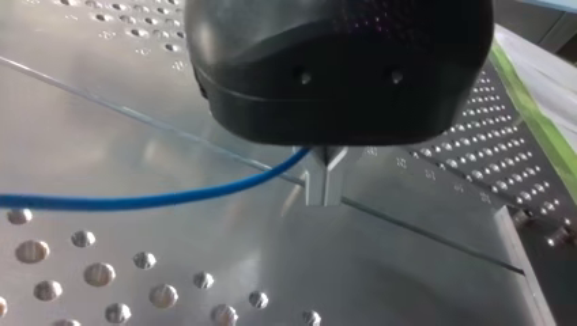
I want to know how far the spot at pixel (159, 211) is from the camera. Measure in millimeters. 152 millimeters
In this image, is the spot at pixel (61, 232) over 200 millimeters away from the camera? (yes/no) No
Which one's further back, the spot at pixel (491, 57) or the spot at pixel (487, 208)? The spot at pixel (491, 57)
From the camera, how far is the spot at pixel (513, 113)? Measure in millimeters. 407 millimeters
From where the camera stands, is the spot at pixel (56, 184) or the spot at pixel (259, 223) closer? The spot at pixel (56, 184)
